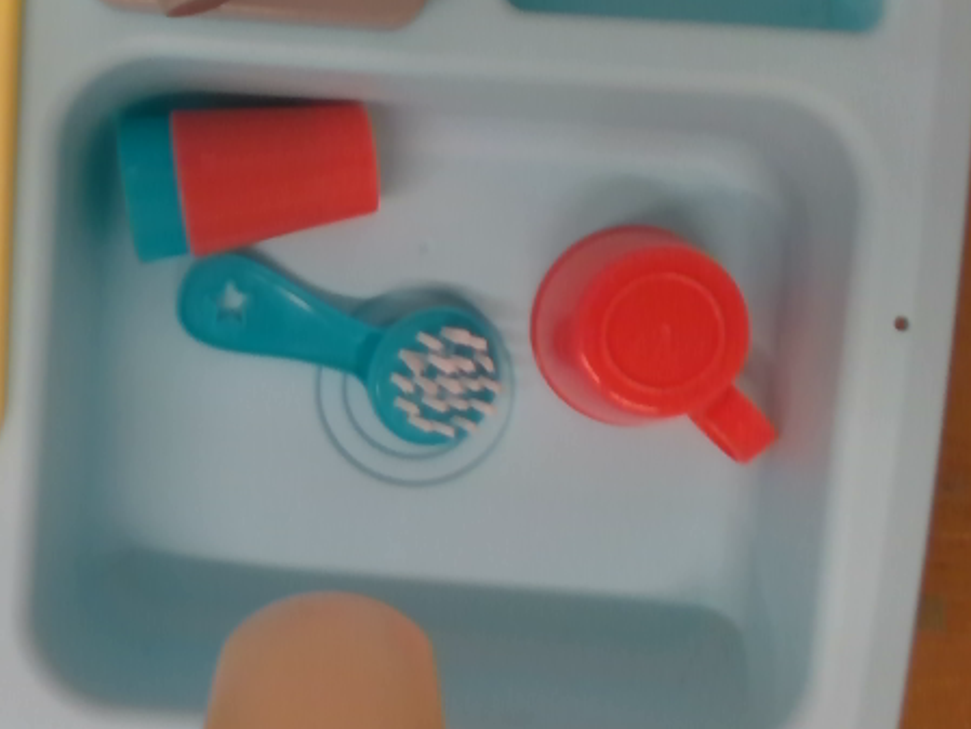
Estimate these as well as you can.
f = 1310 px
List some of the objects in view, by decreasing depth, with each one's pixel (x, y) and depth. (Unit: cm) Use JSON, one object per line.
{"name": "red cup", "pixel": [245, 176], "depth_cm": 35.4}
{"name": "red cup", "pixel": [632, 325], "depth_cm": 34.6}

